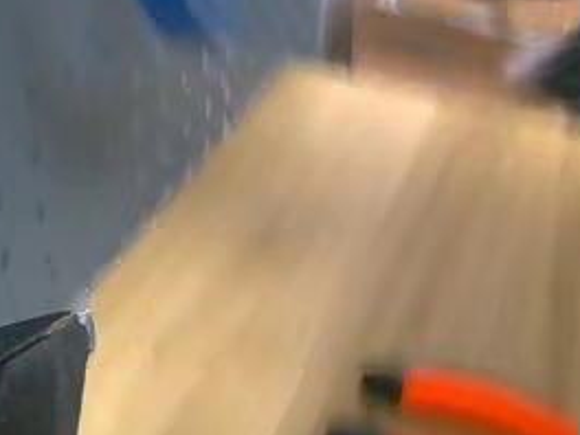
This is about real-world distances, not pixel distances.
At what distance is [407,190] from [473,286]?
0.08 m

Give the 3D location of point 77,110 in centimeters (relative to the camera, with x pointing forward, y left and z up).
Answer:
(33.7, 8.2, 4.1)

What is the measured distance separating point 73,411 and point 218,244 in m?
0.32

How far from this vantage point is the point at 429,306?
0.39 m

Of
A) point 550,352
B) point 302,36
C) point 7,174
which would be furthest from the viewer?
point 302,36

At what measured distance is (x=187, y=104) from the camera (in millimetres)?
440

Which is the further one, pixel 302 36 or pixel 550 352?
pixel 302 36

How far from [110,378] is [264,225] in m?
0.12

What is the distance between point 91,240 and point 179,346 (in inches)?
2.33

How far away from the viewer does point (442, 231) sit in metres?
0.43

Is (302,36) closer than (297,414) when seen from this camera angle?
No

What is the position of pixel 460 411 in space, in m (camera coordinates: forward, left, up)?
(0.315, -0.063, -0.072)

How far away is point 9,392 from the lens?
0.08m

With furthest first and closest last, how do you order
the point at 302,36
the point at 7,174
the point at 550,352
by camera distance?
the point at 302,36, the point at 550,352, the point at 7,174

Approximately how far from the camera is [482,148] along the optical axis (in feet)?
1.63

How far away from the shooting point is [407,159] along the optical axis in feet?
1.59

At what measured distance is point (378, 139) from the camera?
0.50 metres

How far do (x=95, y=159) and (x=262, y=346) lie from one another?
104mm

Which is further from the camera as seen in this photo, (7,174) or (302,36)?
(302,36)

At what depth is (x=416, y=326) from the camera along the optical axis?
0.37m

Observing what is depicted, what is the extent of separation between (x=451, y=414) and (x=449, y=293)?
0.285 feet

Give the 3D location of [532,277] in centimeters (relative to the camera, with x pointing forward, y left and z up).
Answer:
(40.7, -11.4, -2.9)

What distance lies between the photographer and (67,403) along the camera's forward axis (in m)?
0.09
